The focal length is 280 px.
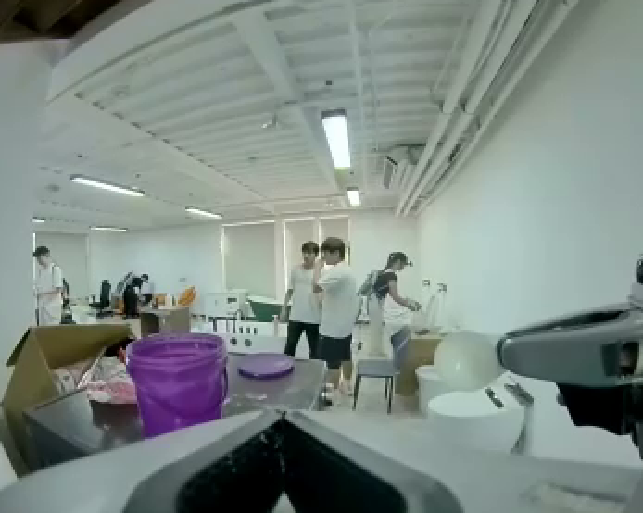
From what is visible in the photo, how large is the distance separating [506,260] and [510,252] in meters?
0.093

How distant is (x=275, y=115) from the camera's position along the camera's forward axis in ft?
6.796

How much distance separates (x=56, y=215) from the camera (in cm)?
351.6

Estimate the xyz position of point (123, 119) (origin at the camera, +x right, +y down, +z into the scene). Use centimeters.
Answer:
(-183.7, -135.6, 214.1)

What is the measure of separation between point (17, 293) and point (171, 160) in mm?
2537

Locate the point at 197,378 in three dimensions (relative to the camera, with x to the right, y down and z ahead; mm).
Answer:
(-175, 177, 355)

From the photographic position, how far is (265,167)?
3.836 m

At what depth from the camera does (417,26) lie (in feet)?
4.861

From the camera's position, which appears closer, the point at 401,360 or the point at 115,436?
the point at 115,436

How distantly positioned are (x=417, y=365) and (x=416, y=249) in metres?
2.486

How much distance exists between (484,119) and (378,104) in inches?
36.43

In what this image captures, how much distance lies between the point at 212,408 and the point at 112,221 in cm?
516.0

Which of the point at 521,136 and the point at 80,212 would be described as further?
the point at 80,212

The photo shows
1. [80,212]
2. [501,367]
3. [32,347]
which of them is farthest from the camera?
[80,212]

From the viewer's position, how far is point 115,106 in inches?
75.16

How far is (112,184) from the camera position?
293.5cm

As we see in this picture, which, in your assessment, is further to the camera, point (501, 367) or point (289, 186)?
point (289, 186)

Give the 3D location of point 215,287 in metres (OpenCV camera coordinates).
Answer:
(-1.830, 0.545, 4.626)

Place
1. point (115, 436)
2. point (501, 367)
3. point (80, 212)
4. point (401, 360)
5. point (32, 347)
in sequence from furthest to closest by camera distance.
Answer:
point (80, 212) > point (401, 360) > point (32, 347) > point (115, 436) > point (501, 367)

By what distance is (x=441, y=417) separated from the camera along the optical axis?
161.7 cm

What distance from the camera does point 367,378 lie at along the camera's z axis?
10.523 ft

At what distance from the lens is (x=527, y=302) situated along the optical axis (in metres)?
1.805

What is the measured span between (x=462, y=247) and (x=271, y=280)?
3012mm
